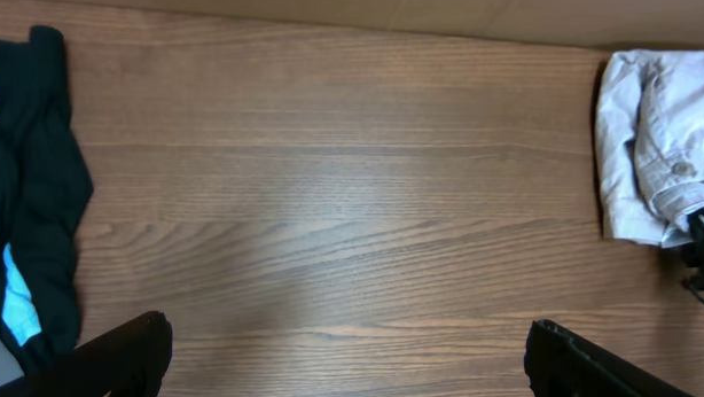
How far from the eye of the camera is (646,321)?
510mm

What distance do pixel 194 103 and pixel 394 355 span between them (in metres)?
0.38

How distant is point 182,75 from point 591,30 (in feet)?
1.83

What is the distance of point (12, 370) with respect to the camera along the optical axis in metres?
0.33

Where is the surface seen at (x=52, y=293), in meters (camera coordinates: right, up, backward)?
(-0.282, -0.089, -0.345)

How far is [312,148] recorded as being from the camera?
456 millimetres

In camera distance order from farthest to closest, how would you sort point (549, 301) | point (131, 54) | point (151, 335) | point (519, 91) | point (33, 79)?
1. point (519, 91)
2. point (549, 301)
3. point (131, 54)
4. point (33, 79)
5. point (151, 335)

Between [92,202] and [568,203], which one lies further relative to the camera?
[568,203]

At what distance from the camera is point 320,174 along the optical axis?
453mm

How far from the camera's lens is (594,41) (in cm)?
56.0

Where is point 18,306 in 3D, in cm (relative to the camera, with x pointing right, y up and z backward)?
(-30.0, -9.7, -33.0)

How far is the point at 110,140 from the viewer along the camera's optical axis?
0.41 meters

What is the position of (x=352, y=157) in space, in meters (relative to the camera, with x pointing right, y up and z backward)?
(0.001, 0.050, -0.465)

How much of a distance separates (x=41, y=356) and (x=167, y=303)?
112mm

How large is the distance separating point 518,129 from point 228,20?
409 millimetres

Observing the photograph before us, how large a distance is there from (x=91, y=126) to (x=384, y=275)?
37.4cm

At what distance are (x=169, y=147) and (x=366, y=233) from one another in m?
0.25

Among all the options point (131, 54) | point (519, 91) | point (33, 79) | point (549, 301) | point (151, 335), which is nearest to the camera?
point (151, 335)

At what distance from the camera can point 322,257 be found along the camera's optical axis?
0.44 m

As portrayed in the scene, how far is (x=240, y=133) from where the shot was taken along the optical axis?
1.451ft

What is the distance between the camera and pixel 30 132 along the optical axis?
1.240 feet

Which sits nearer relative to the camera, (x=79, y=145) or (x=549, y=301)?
(x=79, y=145)
